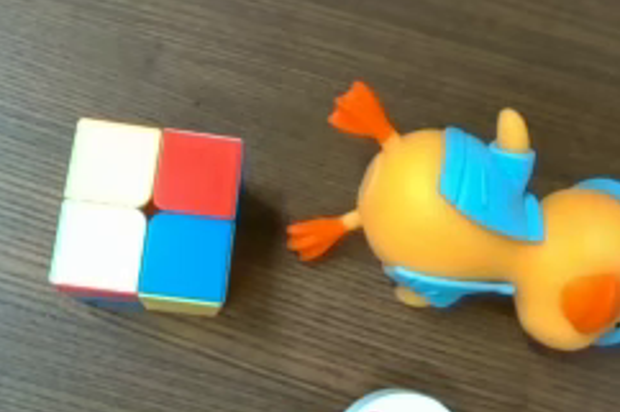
**Before I do anything, I need to know how wide the cube at (188, 239) is. (in meters) Reply in plain English.**
0.023m wide.

